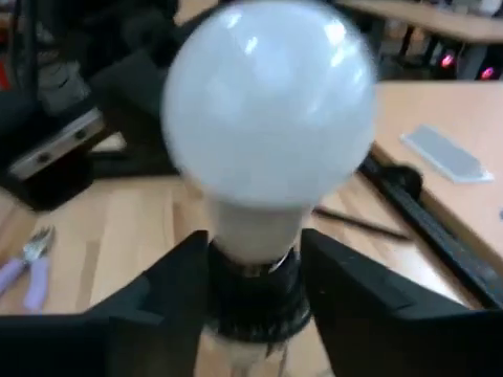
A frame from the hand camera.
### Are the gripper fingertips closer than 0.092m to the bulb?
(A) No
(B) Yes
(B) Yes

